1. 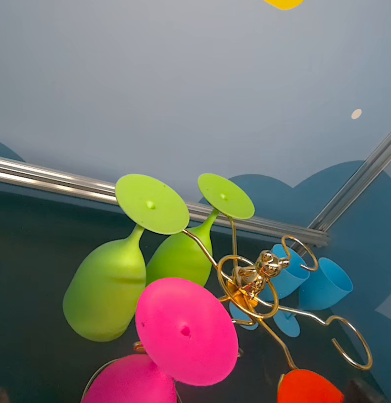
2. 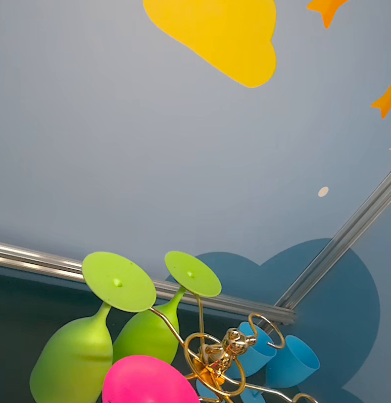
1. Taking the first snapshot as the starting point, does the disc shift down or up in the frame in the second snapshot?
Down.
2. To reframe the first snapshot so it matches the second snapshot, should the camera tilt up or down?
Up.
